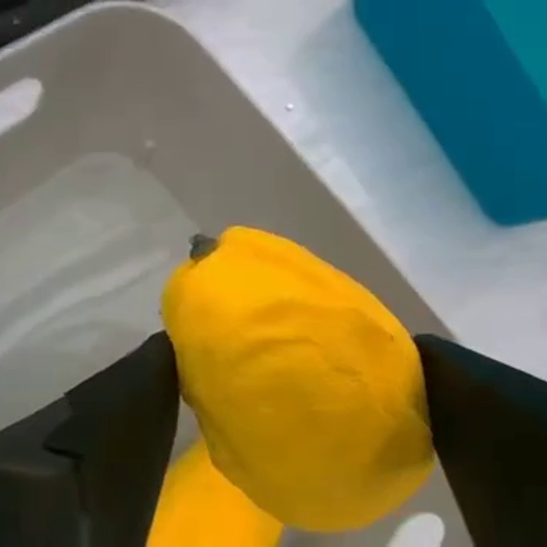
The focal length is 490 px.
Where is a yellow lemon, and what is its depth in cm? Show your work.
Location: (294, 380)
Edge pixels: (180, 266), (409, 496)
Size in the image = √((409 − 180)² + (496 − 266)²) = 325 px
Real size ≈ 6.3 cm
Depth = focal length × real size ÷ size in the image = 490 × 6.3 ÷ 325 = 9.5 cm
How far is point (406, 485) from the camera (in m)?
0.094
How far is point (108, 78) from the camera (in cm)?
16.4
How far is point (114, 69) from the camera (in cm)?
16.0
